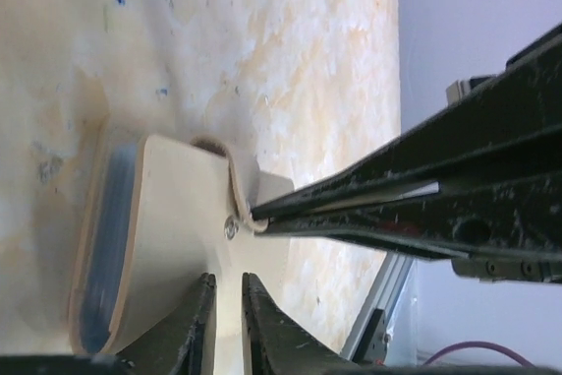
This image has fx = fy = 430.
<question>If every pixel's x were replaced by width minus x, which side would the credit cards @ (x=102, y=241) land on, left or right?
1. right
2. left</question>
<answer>1.</answer>
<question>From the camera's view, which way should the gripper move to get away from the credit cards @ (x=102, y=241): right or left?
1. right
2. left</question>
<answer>1.</answer>
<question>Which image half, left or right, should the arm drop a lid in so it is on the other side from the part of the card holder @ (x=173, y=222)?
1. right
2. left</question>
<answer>1.</answer>
